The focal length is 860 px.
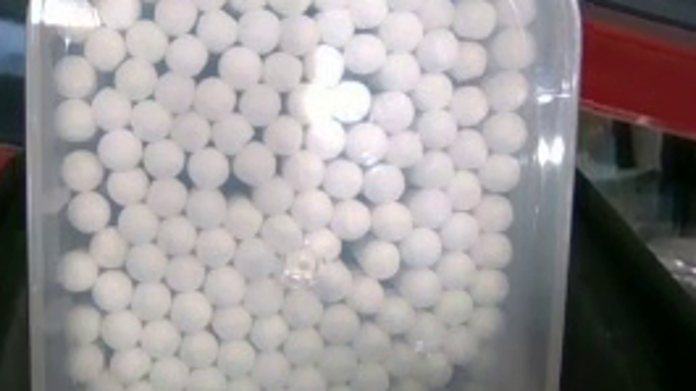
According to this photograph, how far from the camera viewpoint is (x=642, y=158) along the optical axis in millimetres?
789

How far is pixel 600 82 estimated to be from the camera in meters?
0.376

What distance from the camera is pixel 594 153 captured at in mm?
793

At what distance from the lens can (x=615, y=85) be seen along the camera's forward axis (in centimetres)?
37.6
